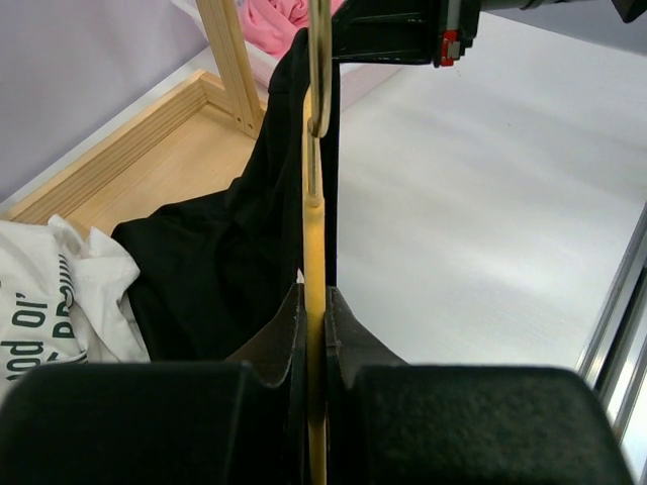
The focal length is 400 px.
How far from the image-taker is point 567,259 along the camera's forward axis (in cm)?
43.3

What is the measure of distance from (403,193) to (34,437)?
48.7 centimetres

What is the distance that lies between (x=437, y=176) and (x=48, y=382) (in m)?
0.511

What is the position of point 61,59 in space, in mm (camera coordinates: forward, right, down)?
(521, -353, -250)

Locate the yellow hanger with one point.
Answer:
[315,217]

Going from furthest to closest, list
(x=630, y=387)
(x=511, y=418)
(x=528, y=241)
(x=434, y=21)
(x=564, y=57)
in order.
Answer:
(x=564, y=57)
(x=528, y=241)
(x=630, y=387)
(x=434, y=21)
(x=511, y=418)

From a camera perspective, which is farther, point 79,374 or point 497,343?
point 497,343

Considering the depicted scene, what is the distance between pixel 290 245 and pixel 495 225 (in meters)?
0.302

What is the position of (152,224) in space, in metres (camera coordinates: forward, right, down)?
(0.427, -0.188, -0.023)

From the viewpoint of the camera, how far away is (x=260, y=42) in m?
0.595

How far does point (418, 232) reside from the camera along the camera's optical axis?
46.5cm

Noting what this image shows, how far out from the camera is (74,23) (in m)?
0.513

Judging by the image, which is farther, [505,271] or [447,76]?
[447,76]

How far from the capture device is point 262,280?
40.1 centimetres

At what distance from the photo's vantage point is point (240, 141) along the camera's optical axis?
1.833ft

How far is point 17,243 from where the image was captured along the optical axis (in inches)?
14.22

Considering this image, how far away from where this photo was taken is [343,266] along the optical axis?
45.0 cm

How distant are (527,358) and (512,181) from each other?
223mm
